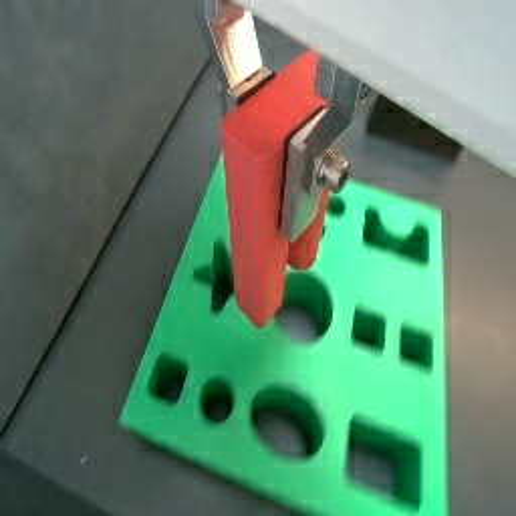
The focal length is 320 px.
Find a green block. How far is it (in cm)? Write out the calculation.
Position in the image: (303, 383)
Edge pixels: (168, 290), (444, 386)
Span in pixels = √((444 - 168)² + (386 - 290)²) = 292 px
True span ≈ 22.9 cm
Depth = focal length × true span / span in pixels = 320 × 22.9 / 292 = 25.1 cm
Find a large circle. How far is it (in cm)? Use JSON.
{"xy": [287, 422], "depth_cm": 27.5}
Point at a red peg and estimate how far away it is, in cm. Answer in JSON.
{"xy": [263, 202], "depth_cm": 12.1}
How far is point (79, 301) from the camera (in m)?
0.32
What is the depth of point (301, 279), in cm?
29.1
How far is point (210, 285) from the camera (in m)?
0.30
